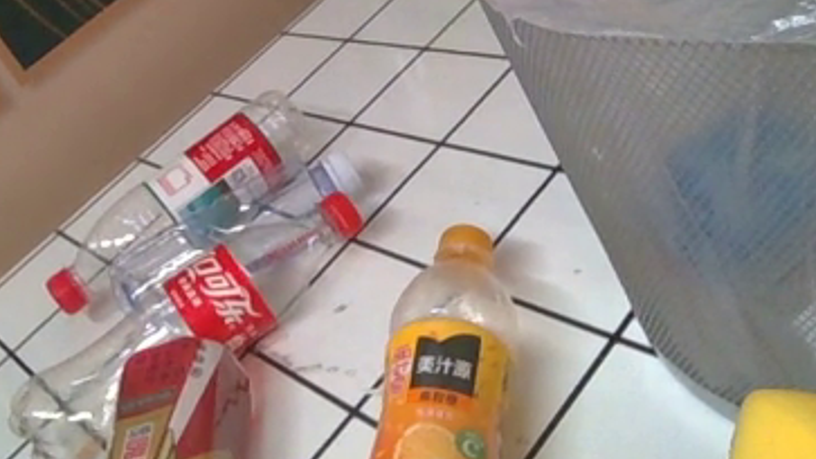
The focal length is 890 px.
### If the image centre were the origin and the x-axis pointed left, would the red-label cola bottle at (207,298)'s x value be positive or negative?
positive

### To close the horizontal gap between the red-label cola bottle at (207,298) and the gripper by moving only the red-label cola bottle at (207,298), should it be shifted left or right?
right

